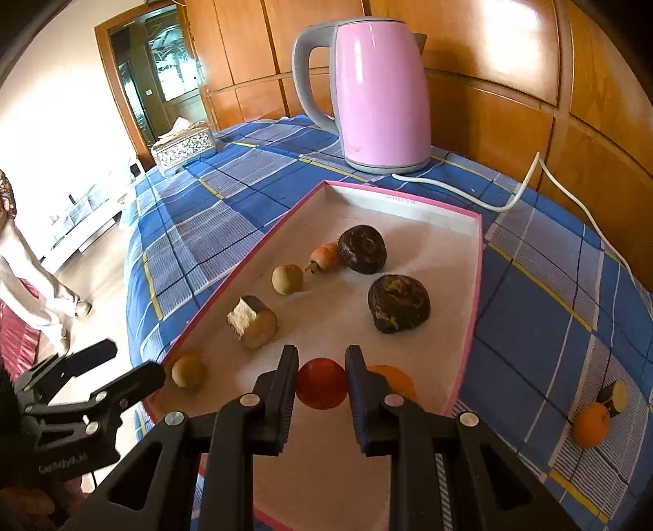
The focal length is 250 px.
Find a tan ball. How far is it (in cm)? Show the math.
Location: (287, 279)
Endpoints: (272, 280), (303, 280)
Size in pixels = 303 - 272 = 31 px
Actual size ≈ 2.6 cm
Distance = focal length * actual size / size in pixels = 250 * 2.6 / 31 = 21.0 cm
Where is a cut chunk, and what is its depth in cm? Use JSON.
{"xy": [253, 322], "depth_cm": 16.6}
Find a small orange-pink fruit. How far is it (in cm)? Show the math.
Location: (325, 257)
Endpoints: (309, 259), (339, 256)
Size in pixels = sqrt((339 - 309)^2 + (259 - 256)^2) = 30 px
Actual size ≈ 2.5 cm
Distance = focal length * actual size / size in pixels = 250 * 2.5 / 30 = 20.8 cm
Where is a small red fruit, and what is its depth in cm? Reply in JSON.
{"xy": [321, 388], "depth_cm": 10.3}
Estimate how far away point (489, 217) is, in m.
0.245
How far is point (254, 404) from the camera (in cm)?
7.4
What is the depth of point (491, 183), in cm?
28.8
